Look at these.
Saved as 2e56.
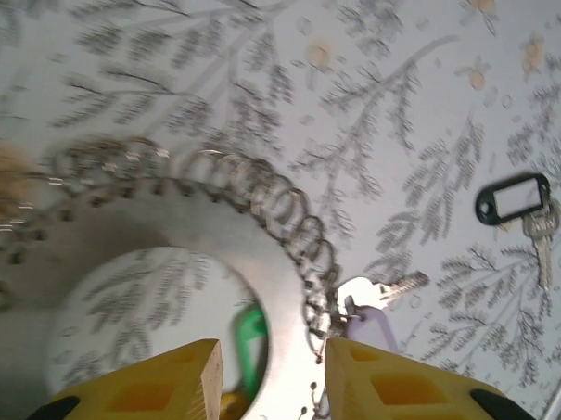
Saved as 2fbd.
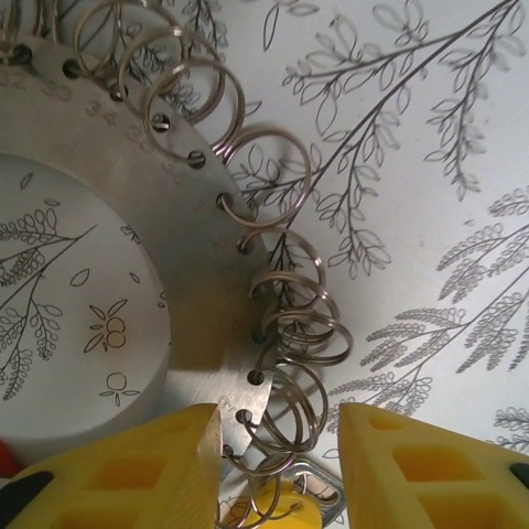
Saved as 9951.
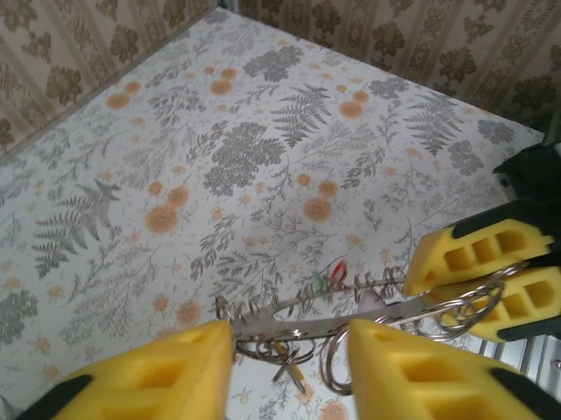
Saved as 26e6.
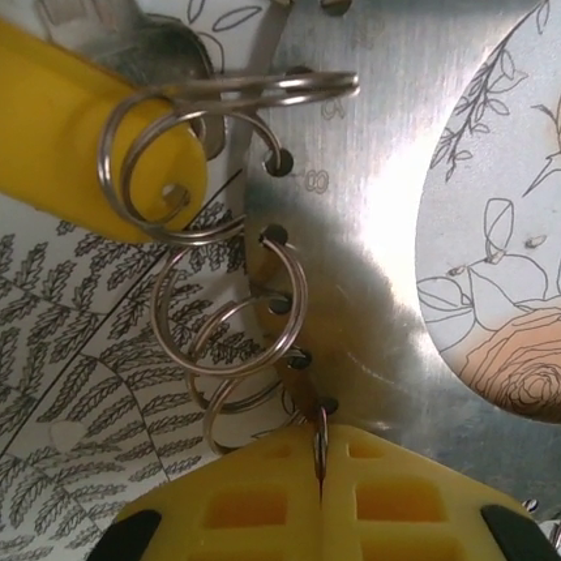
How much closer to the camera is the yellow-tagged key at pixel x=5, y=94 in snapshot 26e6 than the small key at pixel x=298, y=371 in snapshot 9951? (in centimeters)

31.6 centimeters

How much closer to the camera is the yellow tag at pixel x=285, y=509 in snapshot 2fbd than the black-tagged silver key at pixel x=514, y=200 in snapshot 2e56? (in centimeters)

7.4 centimeters

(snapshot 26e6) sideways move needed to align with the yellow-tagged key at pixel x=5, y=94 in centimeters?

Left by 4.1 centimeters

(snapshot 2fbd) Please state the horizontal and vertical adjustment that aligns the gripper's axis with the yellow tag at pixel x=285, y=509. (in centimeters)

Right by 0.2 centimeters and down by 4.5 centimeters

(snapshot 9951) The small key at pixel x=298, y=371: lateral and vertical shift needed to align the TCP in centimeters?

Right by 1.4 centimeters and down by 25.7 centimeters

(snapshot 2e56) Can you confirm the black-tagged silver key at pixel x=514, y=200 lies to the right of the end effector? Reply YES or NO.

YES

